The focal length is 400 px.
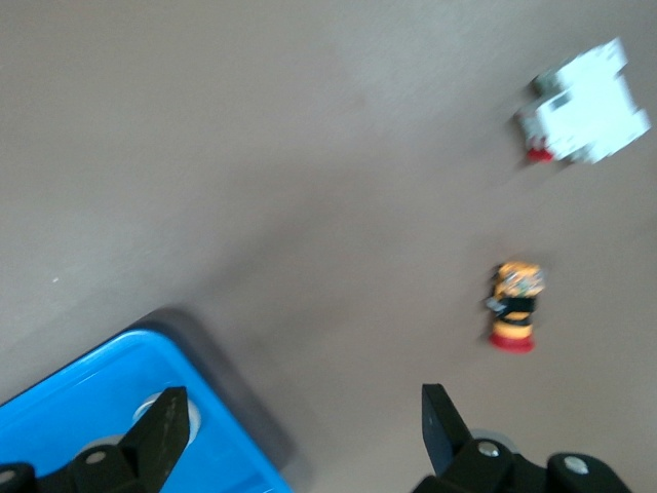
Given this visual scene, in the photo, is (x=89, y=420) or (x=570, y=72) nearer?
(x=570, y=72)

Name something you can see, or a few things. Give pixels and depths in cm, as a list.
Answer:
- white block (585, 108): 29.4 cm
- tray (72, 417): 41.2 cm

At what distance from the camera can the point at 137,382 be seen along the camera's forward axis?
400mm

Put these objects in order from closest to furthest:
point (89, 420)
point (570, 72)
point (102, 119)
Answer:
point (570, 72)
point (102, 119)
point (89, 420)

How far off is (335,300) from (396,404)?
5.19 inches

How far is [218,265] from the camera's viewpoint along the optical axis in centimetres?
36.8

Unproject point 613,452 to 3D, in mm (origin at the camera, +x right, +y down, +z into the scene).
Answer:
(303, 219, 422)

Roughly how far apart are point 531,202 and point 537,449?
27.0 centimetres

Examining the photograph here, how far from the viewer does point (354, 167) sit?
13.45 inches

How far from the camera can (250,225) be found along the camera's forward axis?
0.357 m

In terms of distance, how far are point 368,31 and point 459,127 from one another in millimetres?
107

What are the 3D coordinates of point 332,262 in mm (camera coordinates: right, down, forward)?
(1, 13, 365)

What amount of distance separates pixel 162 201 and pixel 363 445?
0.320 metres

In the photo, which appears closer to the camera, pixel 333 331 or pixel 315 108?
pixel 315 108

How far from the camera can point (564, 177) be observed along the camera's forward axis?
1.119 feet

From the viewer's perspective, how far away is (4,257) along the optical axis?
36.9cm

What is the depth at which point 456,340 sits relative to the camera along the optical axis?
1.265ft

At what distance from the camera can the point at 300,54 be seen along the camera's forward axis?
0.318 metres
